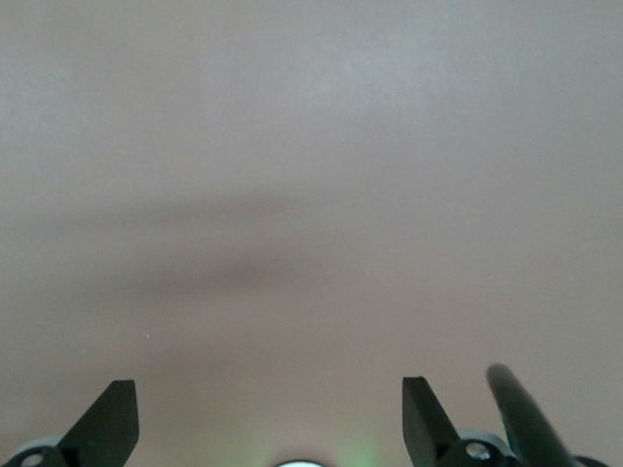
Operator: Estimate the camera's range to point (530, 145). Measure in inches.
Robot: 25 inches.
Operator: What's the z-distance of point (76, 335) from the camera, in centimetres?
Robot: 70 centimetres.
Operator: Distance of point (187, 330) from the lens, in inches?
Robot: 27 inches.
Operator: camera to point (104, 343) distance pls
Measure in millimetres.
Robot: 702 millimetres.
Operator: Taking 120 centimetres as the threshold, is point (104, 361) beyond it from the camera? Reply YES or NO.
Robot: NO.
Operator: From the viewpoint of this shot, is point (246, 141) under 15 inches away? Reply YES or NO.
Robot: NO.
